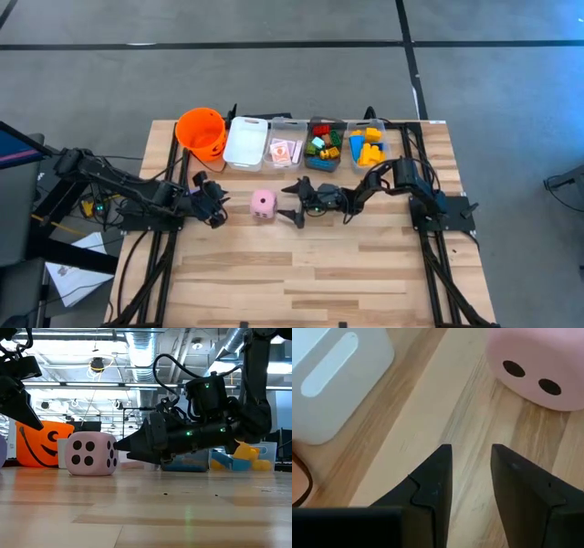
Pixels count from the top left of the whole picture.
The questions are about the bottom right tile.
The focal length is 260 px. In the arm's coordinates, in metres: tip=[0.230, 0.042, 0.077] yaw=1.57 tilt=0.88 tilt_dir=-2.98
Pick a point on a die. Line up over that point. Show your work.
Die: at (569, 337)
Where the gripper would land: (489, 497)
Error right in the picture ≈ 0.053 m
Error up in the picture ≈ 0.064 m
Picture right, in the arm's axes = (cos(yaw), sin(yaw)) = (cos(1.57), sin(1.57)) = (0.001, 1.000)
Picture up, in the arm's axes = (-sin(yaw), cos(yaw)) = (-1.000, 0.001)
Move = error right × picture right + error up × picture up = 0.053 × (0.001, 1.000) + 0.064 × (-1.000, 0.001) = (-0.064, 0.053) m
New position = tip + move = (0.230, 0.042) + (-0.064, 0.053) = (0.166, 0.095) m
Length of the move = √((-0.064)² + 0.053²) = 0.083 m
Lined up already (within 0.02 m)? 0.083 ≥ 0.02, so no
